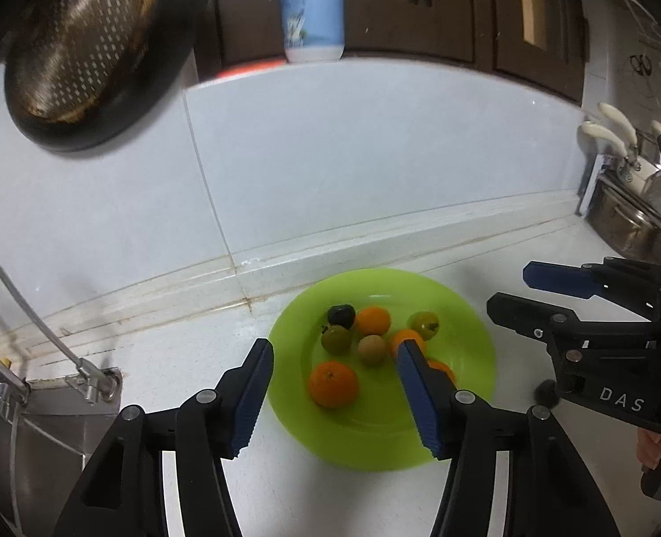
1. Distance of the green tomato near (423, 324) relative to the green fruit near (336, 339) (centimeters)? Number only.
8.3
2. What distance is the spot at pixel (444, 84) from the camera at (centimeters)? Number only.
22.6
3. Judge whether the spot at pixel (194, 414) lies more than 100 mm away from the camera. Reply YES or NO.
NO
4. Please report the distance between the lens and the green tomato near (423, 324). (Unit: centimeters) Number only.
24.2
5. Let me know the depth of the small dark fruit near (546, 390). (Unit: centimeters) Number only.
17.4
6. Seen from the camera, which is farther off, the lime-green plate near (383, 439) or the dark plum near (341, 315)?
dark plum
